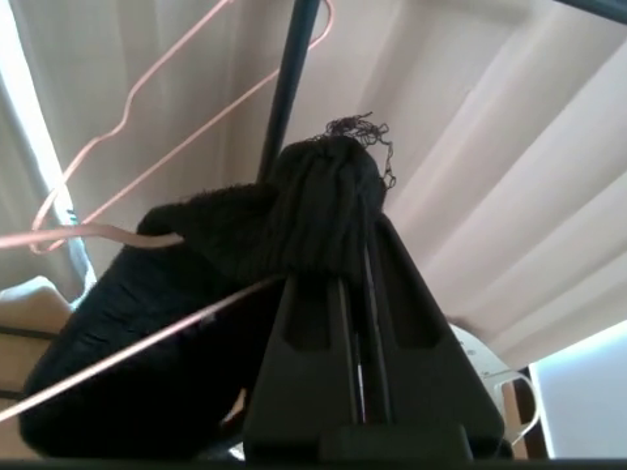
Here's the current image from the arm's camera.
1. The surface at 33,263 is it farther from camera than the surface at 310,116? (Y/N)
Y
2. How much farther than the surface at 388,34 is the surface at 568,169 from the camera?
130 millimetres more distance.
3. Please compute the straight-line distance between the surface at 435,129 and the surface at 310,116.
They're about 203 millimetres apart.
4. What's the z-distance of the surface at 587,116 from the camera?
The depth is 616 millimetres.
